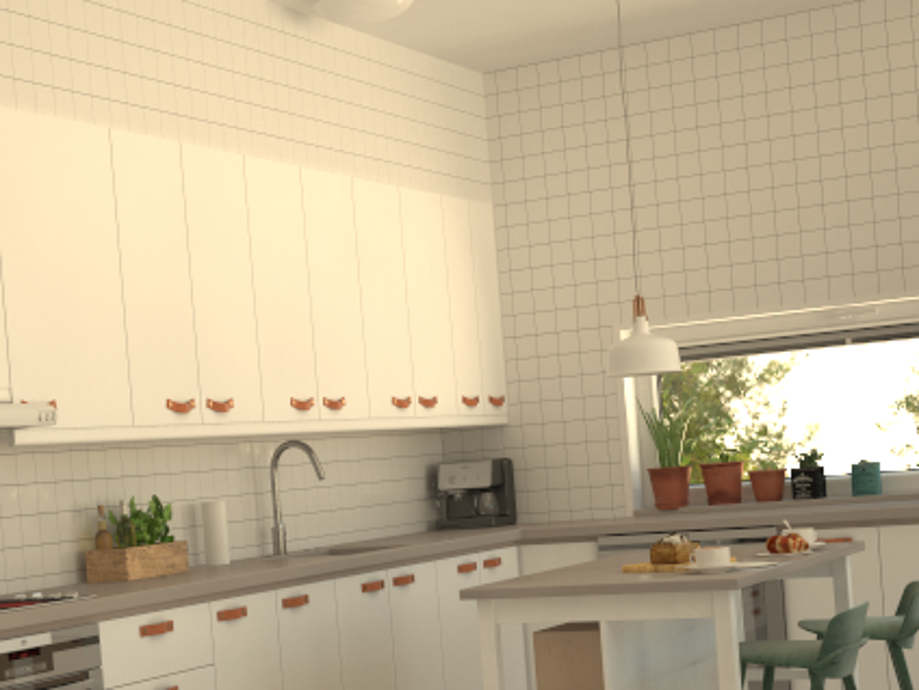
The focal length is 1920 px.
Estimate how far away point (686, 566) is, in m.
5.614
